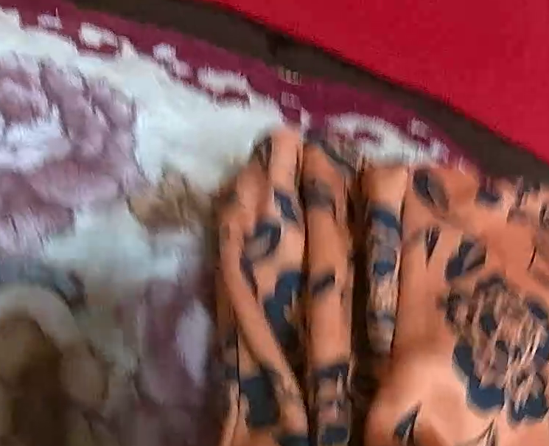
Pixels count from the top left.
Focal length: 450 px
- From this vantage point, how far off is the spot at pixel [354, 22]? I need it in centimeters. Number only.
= 37
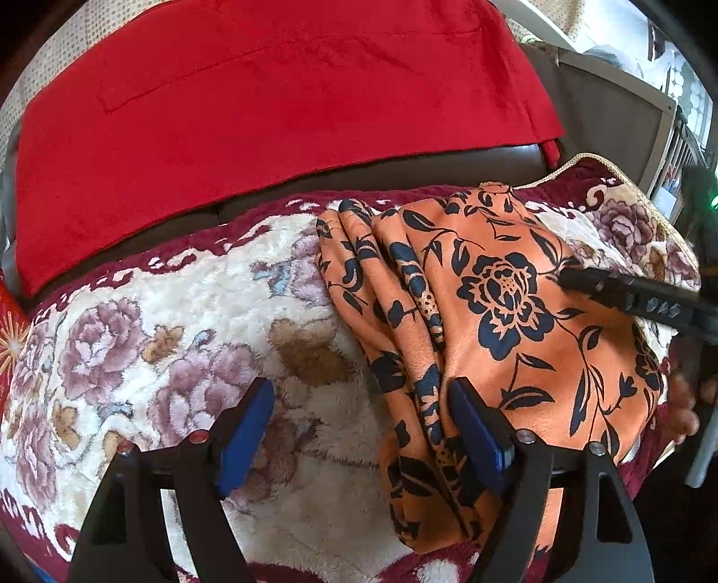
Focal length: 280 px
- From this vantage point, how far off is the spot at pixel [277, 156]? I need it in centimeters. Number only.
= 31
